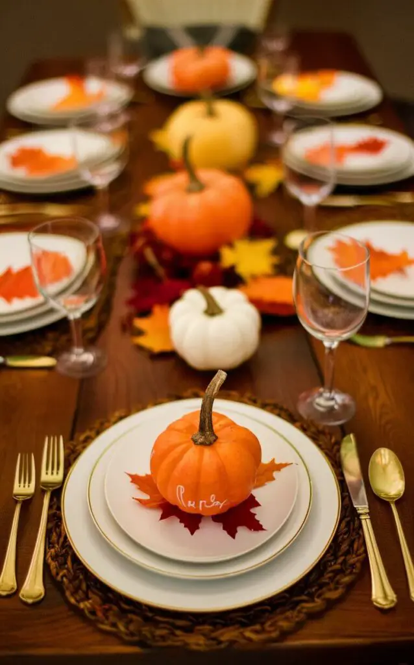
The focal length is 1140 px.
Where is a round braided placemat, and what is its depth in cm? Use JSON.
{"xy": [224, 622], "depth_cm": 105.6}
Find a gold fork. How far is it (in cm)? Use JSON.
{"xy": [47, 486], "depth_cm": 120.3}
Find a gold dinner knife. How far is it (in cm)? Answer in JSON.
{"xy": [362, 510], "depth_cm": 116.4}
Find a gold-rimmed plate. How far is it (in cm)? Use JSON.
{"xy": [201, 588], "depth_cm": 106.8}
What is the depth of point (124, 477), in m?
1.17
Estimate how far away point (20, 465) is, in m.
1.24
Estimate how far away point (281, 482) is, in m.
1.16
